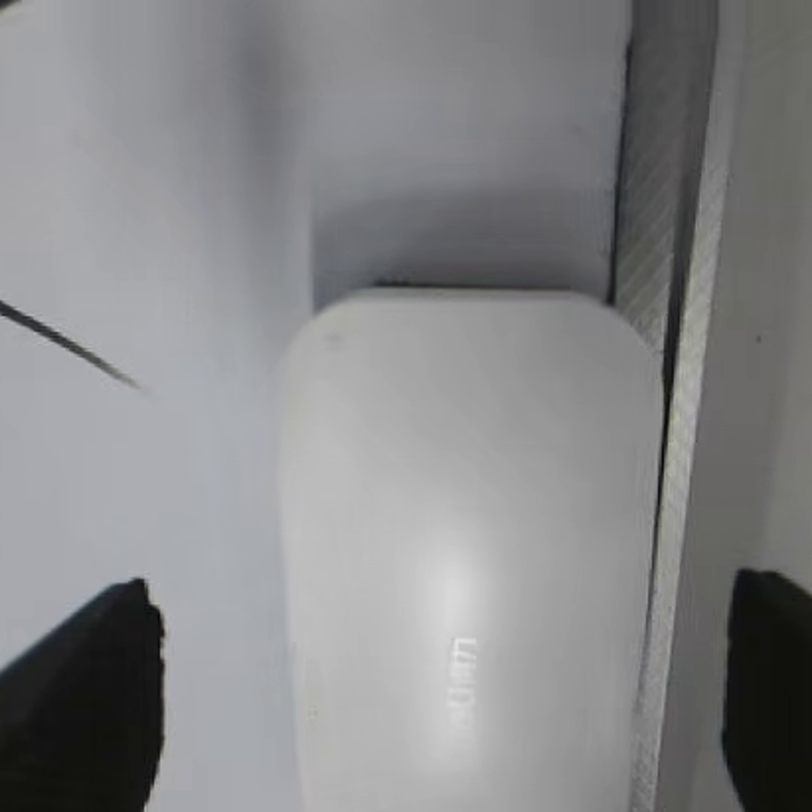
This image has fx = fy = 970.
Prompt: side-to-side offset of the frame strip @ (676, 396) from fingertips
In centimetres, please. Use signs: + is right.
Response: +4.6

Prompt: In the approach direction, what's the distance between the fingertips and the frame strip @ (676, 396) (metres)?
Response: 0.068

